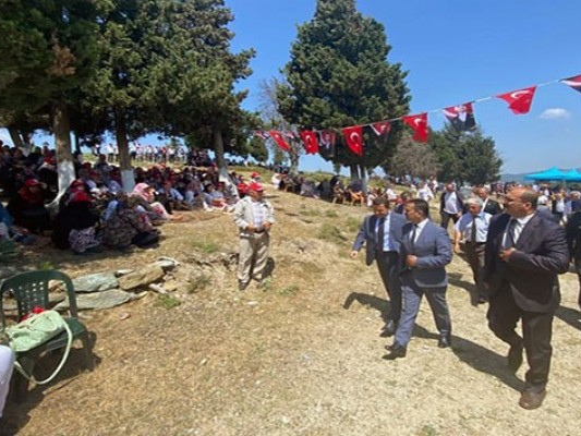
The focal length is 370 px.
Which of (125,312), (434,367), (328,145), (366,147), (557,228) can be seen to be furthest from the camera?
(366,147)

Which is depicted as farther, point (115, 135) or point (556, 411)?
point (115, 135)

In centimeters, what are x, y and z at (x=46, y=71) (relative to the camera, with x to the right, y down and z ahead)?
(-341, -205, 515)

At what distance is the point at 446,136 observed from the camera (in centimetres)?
5522

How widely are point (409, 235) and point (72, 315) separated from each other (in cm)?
385

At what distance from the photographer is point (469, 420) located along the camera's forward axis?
10.5ft

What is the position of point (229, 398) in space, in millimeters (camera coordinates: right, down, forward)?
(-582, 1717, 3536)

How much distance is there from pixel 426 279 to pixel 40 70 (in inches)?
228

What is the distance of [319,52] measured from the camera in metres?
18.1

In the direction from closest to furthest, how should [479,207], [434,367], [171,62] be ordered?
1. [434,367]
2. [479,207]
3. [171,62]

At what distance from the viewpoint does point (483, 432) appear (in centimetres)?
306

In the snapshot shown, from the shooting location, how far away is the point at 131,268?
589 centimetres

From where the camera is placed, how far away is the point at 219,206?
1231 centimetres

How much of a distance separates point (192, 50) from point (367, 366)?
1151 centimetres

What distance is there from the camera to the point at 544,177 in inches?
1172

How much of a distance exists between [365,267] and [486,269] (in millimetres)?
4350

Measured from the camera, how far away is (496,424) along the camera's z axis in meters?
3.15

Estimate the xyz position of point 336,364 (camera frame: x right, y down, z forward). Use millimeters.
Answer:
(506, 1623, 4128)

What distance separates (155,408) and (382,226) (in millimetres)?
3405

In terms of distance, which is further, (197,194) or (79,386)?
(197,194)

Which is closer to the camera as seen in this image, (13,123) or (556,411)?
(556,411)

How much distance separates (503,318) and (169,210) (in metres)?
8.50

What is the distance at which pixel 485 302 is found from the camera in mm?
6169
